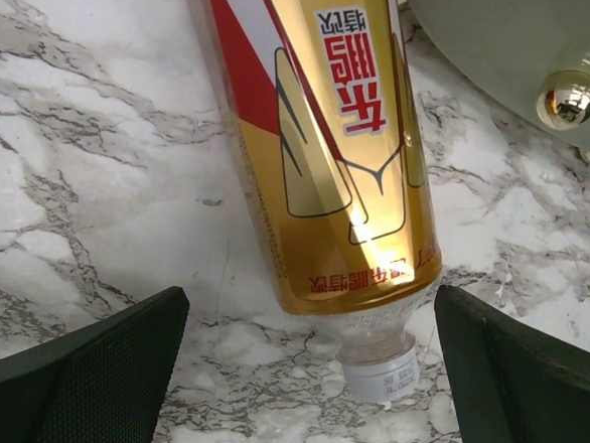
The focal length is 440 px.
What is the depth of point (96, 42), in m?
0.165
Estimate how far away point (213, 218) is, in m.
0.184
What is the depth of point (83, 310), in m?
0.168
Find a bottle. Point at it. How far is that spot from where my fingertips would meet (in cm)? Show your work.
Where the fingertips would meet: pixel (309, 295), depth ≈ 14.9 cm
Bottle: pixel (304, 49), depth ≈ 12.7 cm
Ahead = object depth - fingertip depth = 12.7 - 14.9 = -2.2 cm
Right of the fingertips ≈ -0.1 cm
Down from the fingertips ≈ -7.4 cm
Distance = √(ahead² + right² + down²) = √((-2.2)² + (-0.1)² + (-7.4)²) = 7.7 cm
